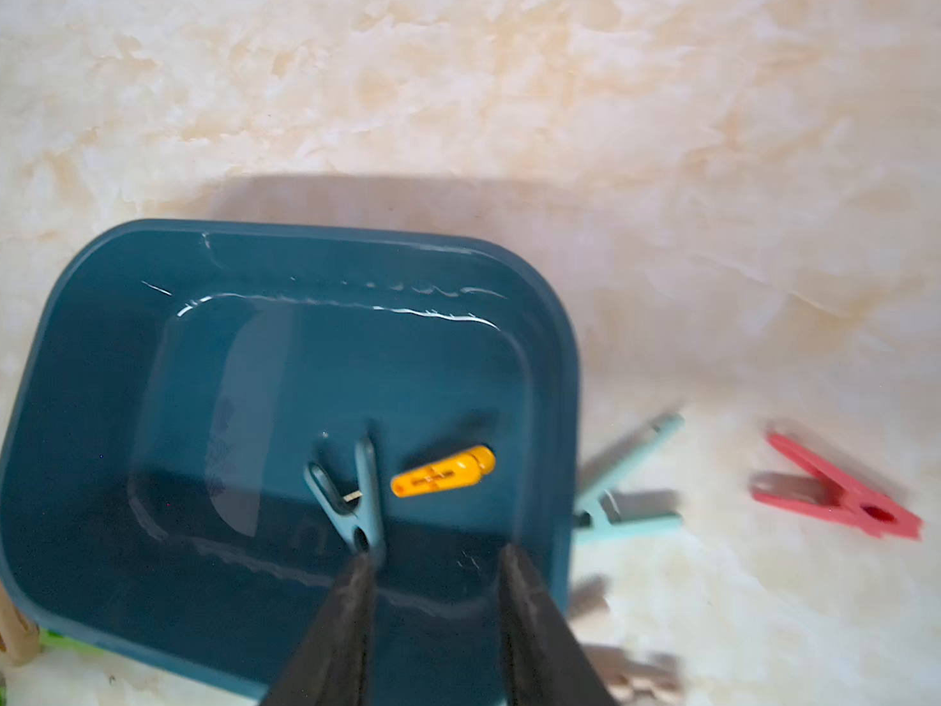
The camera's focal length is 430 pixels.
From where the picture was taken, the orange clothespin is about twenty centimetres away.
